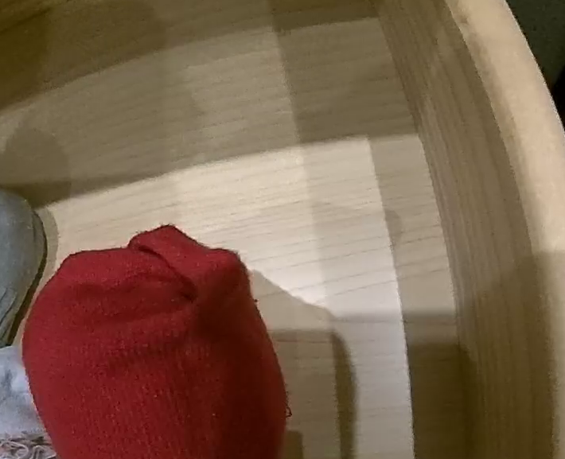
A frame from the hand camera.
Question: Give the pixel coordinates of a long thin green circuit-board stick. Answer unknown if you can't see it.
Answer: unknown

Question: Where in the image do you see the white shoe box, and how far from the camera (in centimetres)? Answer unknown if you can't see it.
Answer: unknown

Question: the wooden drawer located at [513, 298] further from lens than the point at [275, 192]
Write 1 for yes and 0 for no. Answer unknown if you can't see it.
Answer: 0

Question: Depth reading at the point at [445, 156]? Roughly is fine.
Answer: Roughly 14 cm.

